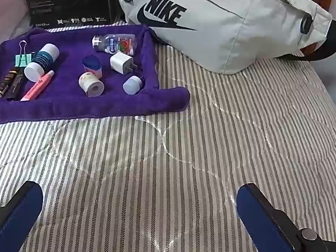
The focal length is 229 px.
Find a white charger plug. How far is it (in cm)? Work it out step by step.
Location: (120, 62)
Endpoints: (110, 58), (132, 68)
Span in pixels = √((132 - 110)² + (68 - 58)²) = 24 px
True span ≈ 4.0 cm
Depth = focal length · true span / span in pixels = 229 · 4.0 / 24 = 38.2 cm
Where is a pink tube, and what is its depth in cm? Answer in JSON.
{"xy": [36, 86], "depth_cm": 35.3}
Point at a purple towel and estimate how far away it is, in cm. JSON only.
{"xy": [46, 109], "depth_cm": 30.7}
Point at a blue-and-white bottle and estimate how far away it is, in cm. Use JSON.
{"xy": [40, 63], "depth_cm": 36.6}
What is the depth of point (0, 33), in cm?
46.2
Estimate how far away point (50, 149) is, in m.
0.293
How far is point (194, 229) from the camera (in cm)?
21.8
